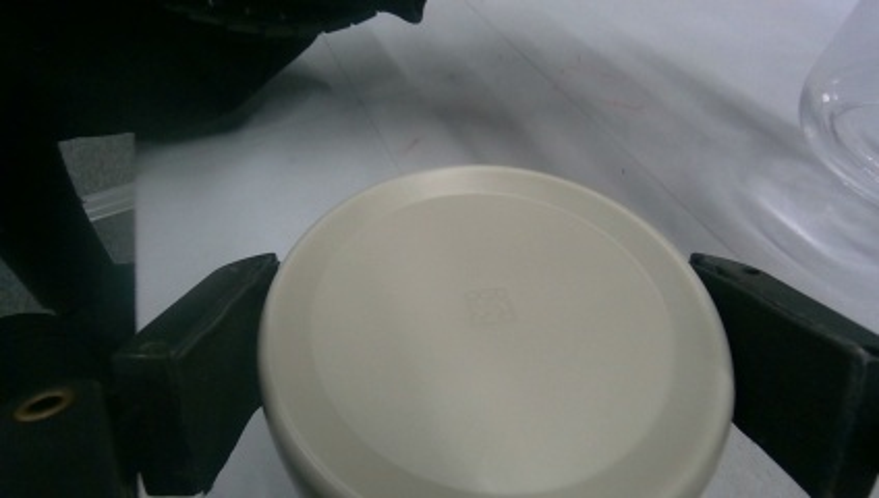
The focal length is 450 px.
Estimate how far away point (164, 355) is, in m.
0.058
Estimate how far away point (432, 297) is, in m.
0.078
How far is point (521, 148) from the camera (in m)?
0.198
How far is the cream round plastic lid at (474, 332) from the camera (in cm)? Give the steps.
Physical span ~ 7.5 cm
Edges: (262, 332), (722, 332)
Span in pixels = 722 - 262 = 460 px
Depth = focal length * physical span / span in pixels = 450 * 7.5 / 460 = 7.3 cm
